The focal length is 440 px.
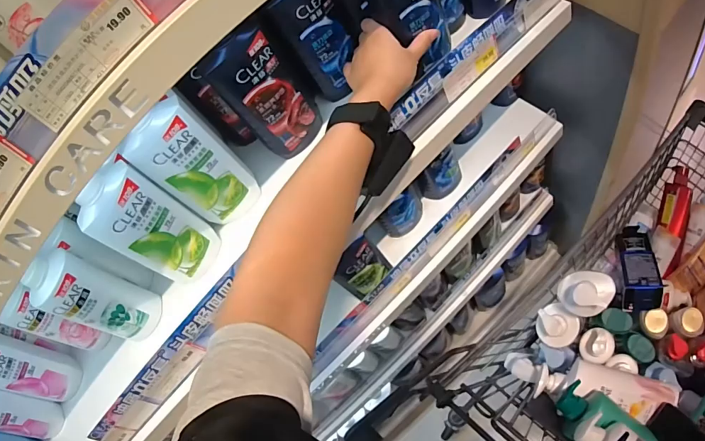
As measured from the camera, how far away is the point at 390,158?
423mm

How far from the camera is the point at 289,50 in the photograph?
0.481 meters

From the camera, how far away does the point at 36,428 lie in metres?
0.470

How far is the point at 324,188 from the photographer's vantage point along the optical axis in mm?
329

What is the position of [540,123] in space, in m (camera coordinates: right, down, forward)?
(0.354, -0.187, 0.759)

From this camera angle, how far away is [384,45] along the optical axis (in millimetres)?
423

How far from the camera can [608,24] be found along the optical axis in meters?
0.533

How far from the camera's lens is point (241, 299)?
280mm

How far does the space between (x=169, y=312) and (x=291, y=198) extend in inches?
12.17

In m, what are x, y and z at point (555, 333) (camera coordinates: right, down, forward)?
(0.316, 0.174, 0.610)

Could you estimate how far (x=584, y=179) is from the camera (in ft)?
2.976

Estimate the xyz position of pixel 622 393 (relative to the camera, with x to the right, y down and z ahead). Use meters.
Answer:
(0.414, 0.262, 0.537)

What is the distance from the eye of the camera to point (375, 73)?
1.322 feet

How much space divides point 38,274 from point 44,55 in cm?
29.4

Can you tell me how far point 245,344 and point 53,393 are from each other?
18.58 inches

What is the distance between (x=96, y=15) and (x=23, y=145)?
93 millimetres
